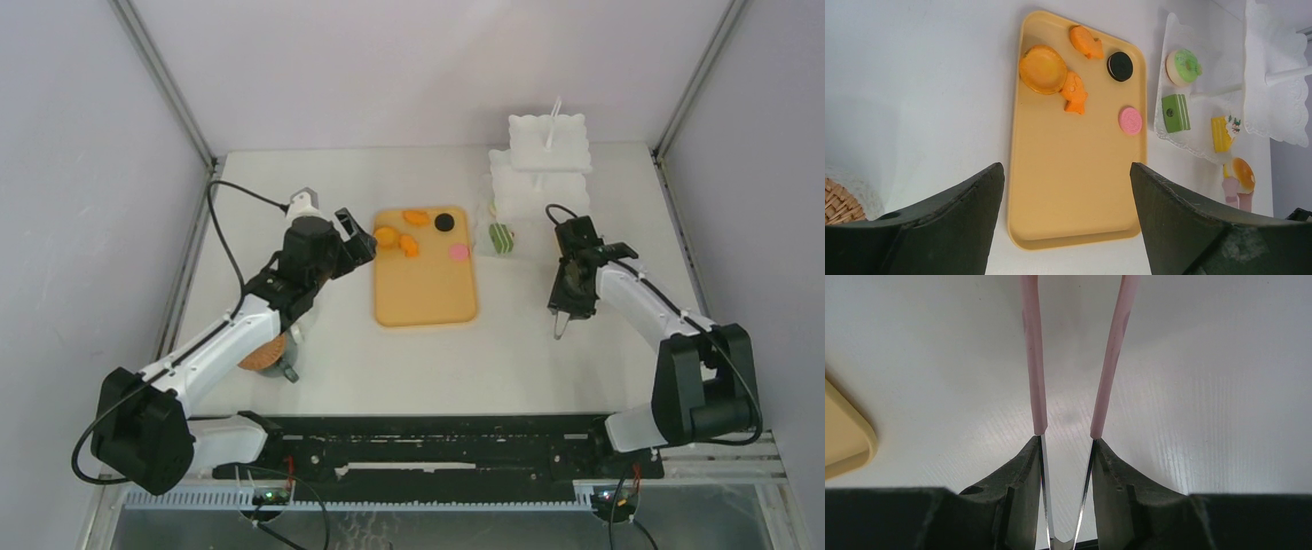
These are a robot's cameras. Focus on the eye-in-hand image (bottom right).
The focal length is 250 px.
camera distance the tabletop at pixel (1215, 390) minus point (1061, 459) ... -1.5 inches
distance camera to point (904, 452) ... 8.9 inches
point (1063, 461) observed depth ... 8.9 inches
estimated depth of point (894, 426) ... 8.3 inches
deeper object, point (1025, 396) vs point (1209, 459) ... point (1209, 459)
